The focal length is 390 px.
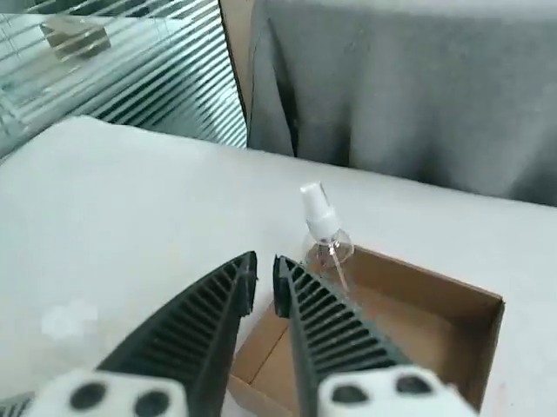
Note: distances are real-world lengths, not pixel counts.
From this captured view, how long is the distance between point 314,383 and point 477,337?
307 mm

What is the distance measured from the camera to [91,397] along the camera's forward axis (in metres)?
0.071

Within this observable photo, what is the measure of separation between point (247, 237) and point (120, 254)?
151 millimetres

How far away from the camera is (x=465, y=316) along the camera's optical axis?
33.8cm

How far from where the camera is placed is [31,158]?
2.146 feet

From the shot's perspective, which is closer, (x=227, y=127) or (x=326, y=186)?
(x=326, y=186)

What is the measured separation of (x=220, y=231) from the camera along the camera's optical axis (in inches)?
18.58

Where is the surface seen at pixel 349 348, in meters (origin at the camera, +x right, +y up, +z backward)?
(0.014, -0.032, -0.090)

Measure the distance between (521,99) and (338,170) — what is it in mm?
225

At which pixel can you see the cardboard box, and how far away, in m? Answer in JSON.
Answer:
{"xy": [392, 321], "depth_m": 0.363}

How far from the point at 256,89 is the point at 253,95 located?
0.014 m

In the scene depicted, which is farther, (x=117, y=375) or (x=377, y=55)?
(x=377, y=55)

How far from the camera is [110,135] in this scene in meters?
0.684

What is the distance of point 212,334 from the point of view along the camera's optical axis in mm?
96

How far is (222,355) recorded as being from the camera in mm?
100

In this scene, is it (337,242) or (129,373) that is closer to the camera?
(129,373)

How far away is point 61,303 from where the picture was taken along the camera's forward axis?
41.8cm

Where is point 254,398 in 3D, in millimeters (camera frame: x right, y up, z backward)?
(-23, -133, -275)
